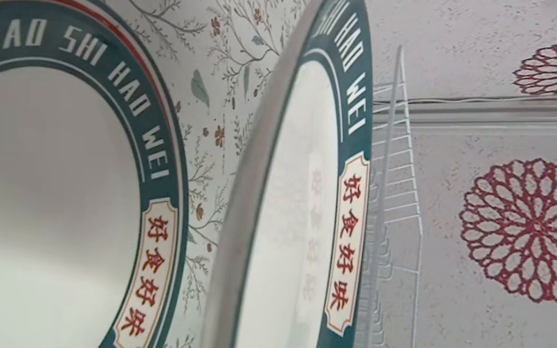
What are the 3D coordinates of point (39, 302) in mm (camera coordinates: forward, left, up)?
(199, 107, -53)

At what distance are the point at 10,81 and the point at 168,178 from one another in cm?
10.8

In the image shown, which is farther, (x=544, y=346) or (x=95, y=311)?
(x=544, y=346)

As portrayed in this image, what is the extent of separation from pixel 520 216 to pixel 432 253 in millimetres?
144

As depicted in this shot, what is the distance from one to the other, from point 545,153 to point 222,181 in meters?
0.664

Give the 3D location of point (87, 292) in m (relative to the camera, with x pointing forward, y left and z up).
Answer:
(0.226, 0.097, -0.055)

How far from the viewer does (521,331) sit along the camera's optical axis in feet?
2.564

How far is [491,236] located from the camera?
2.720 feet

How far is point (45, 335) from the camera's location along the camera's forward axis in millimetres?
201

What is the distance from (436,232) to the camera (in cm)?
85.5

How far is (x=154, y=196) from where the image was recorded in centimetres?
25.5

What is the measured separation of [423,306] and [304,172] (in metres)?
0.703

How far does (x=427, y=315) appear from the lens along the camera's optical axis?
0.823 meters

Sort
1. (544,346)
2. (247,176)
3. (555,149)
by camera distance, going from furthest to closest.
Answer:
(555,149) > (544,346) > (247,176)

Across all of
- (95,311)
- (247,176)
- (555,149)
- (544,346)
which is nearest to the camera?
(247,176)

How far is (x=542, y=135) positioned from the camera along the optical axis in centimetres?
84.9

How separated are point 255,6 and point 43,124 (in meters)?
0.281

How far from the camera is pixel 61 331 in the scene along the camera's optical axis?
0.687 feet

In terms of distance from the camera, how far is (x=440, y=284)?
0.830m

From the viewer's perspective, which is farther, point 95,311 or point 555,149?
point 555,149

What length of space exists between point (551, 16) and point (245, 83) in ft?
1.499

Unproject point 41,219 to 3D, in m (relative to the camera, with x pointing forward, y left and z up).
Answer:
(0.198, 0.108, -0.019)
